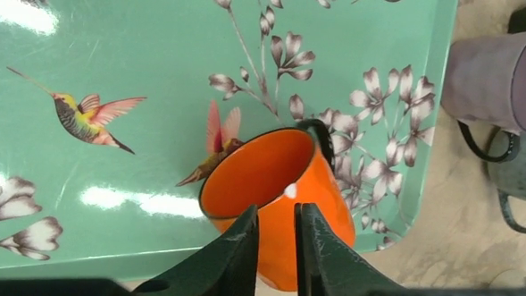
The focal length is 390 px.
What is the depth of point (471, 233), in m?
0.477
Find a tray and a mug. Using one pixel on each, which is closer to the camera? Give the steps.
Tray: at (177, 20), depth: about 25.7 cm
Mug: at (508, 69), depth: about 31.9 cm
Comparison: 25.7 < 31.9
Closer to the camera: tray
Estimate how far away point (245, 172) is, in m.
0.276
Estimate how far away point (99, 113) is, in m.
0.246
